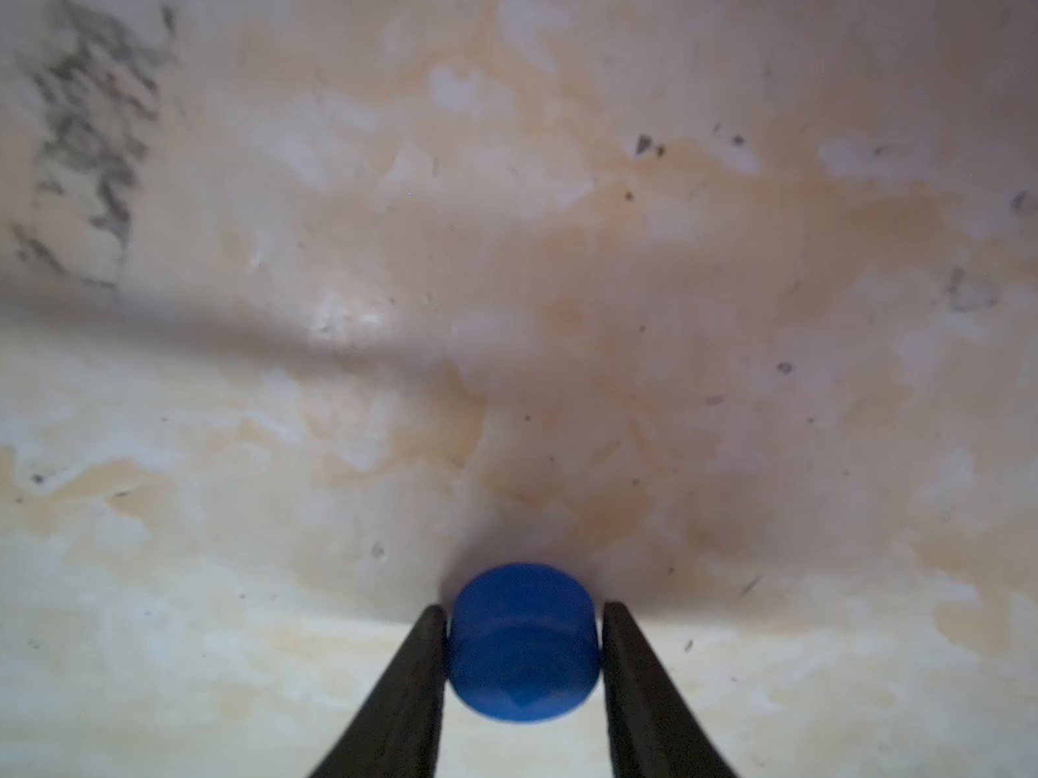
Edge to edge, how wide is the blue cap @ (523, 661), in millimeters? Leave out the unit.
30
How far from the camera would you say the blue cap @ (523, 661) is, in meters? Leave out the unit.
0.086
